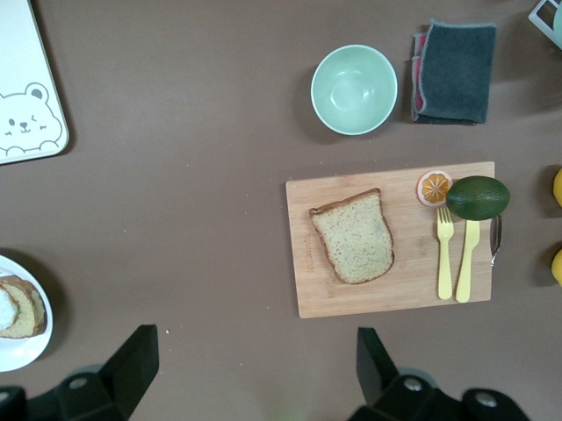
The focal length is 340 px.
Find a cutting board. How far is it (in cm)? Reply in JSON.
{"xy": [408, 285], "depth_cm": 57.0}
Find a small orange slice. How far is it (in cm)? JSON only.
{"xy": [434, 184], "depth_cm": 52.8}
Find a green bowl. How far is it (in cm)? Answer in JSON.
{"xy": [354, 91], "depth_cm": 50.8}
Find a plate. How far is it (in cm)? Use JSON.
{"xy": [18, 353], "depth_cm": 59.8}
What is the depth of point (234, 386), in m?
0.628
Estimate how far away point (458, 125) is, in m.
0.527
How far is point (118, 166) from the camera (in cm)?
54.6
